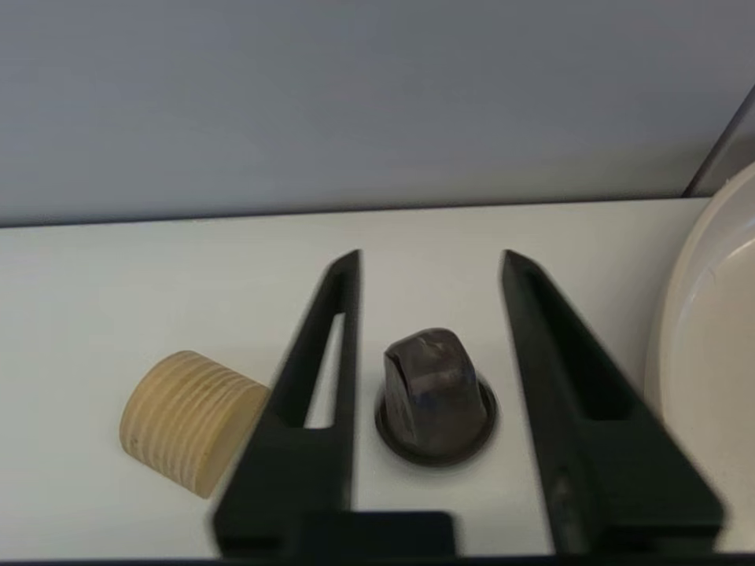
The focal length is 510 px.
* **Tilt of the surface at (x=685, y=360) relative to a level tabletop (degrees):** 14
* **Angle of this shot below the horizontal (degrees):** 59
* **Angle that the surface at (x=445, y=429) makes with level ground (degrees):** 54
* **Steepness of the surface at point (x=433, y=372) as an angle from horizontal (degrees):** 15
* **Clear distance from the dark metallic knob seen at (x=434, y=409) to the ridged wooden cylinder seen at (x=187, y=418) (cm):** 3.5
